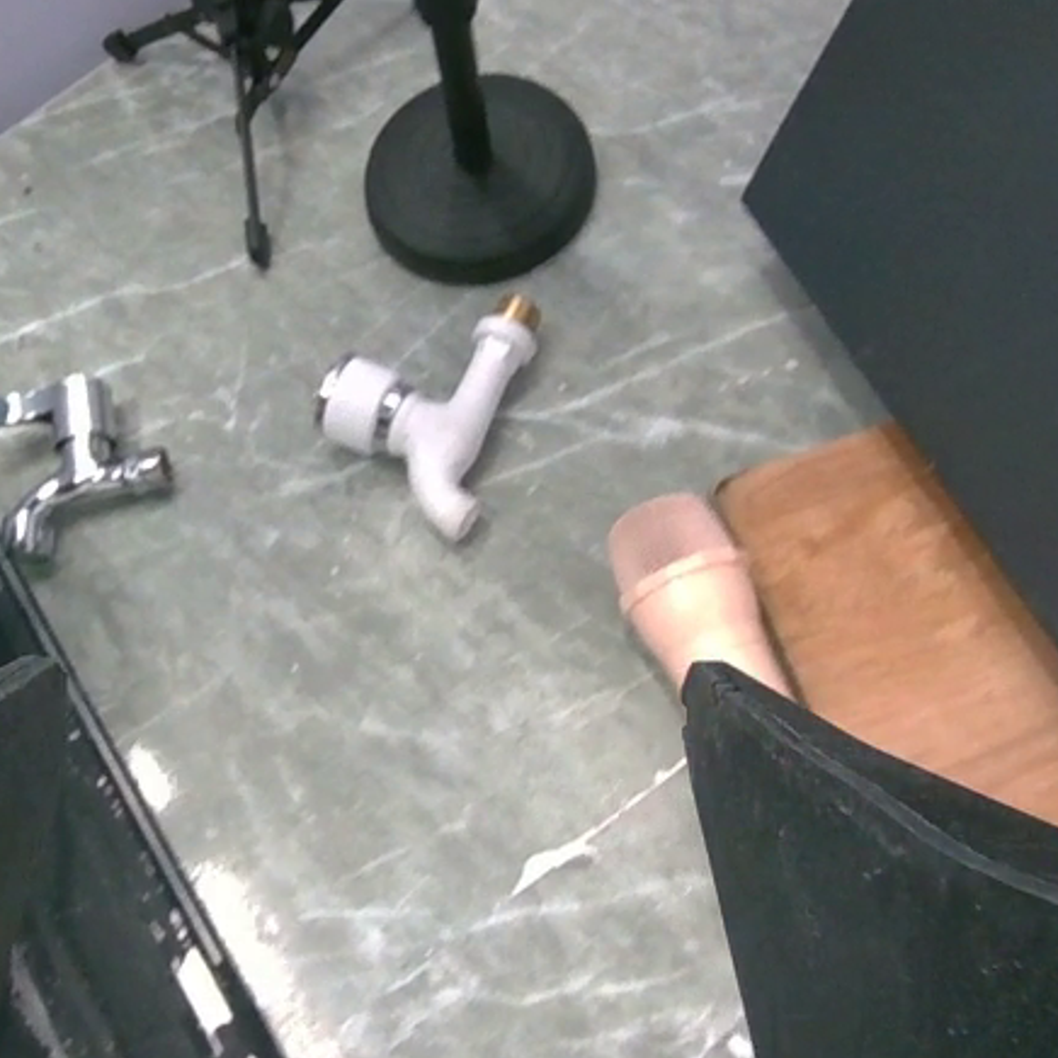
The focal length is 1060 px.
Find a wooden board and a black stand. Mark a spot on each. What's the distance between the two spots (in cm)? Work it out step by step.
Wooden board: at (930, 670), depth ≈ 36.8 cm
Black stand: at (479, 180), depth ≈ 48.5 cm
Difference across the image ≈ 26.1 cm
Depth difference = 48.5 - 36.8 = 11.7 cm
Total distance = sqrt(difference across the image^2 + depth difference^2) = sqrt(26.1^2 + 11.7^2) = 28.6 cm
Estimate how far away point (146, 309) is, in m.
0.529
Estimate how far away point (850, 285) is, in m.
0.391
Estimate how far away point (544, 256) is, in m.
0.481
